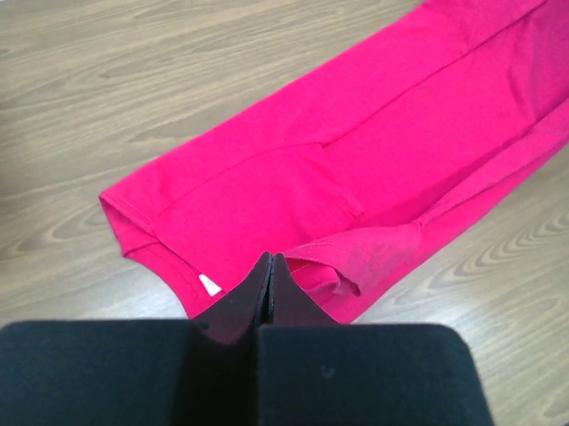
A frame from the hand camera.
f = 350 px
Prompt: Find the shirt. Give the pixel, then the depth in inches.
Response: (356, 169), 16.2 inches

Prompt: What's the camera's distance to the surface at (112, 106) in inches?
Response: 15.9

